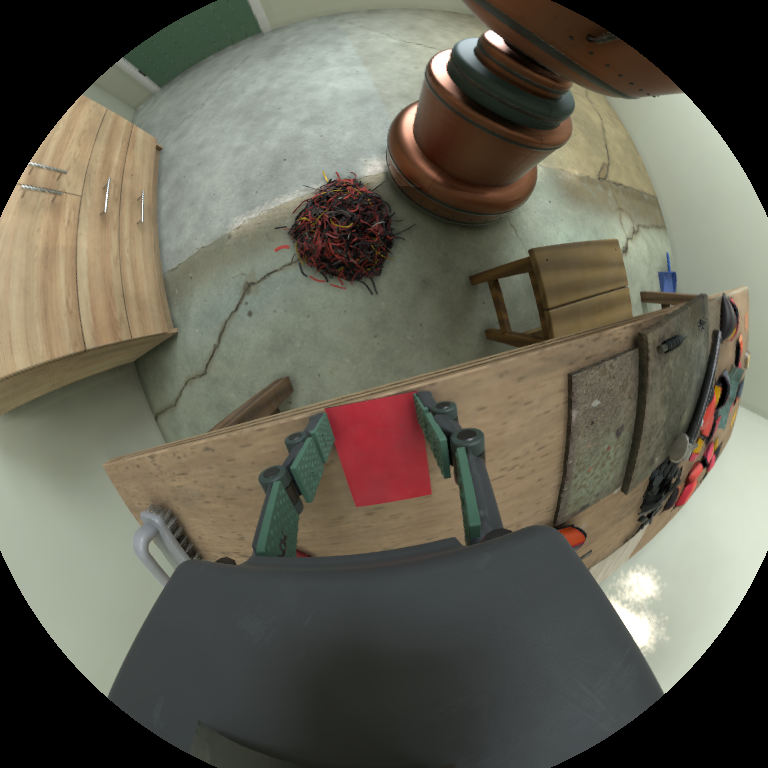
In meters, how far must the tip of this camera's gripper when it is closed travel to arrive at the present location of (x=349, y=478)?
0.064

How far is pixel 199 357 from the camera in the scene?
833mm

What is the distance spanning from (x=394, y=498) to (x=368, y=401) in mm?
96

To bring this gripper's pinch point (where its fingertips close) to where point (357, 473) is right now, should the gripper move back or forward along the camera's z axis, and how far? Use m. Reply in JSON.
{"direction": "forward", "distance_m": 0.033}

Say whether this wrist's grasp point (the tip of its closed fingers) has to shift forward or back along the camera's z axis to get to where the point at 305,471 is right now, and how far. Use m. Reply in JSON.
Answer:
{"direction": "back", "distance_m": 0.044}

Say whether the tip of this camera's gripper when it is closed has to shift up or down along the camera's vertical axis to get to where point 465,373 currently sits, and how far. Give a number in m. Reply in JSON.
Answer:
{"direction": "up", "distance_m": 0.038}

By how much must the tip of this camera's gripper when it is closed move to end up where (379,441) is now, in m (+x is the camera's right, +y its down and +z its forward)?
(0.004, 0.014, 0.025)

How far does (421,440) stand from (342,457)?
0.213ft

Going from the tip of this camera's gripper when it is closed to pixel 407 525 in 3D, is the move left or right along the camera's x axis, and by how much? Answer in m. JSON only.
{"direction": "right", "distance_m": 0.031}

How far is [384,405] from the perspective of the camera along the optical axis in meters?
0.185

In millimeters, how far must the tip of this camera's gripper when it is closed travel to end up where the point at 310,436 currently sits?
41

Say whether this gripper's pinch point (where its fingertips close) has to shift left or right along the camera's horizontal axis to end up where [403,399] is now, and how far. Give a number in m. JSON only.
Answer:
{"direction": "right", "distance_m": 0.022}

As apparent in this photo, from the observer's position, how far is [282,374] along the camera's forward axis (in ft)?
2.844

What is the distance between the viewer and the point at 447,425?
0.409 feet

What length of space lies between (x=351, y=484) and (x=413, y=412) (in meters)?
0.084

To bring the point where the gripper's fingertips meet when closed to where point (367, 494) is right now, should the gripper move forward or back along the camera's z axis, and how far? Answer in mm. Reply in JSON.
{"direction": "forward", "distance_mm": 40}

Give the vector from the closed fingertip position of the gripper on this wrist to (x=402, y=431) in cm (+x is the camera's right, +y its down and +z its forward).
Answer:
(2.2, 0.6, 2.4)

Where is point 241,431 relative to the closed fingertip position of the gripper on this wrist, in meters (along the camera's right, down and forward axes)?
(-0.115, 0.010, 0.023)

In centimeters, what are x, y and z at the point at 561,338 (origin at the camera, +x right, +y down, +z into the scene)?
(16.8, -4.3, 19.5)

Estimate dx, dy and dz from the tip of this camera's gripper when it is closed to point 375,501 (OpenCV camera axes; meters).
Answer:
(0.000, 0.075, 0.043)
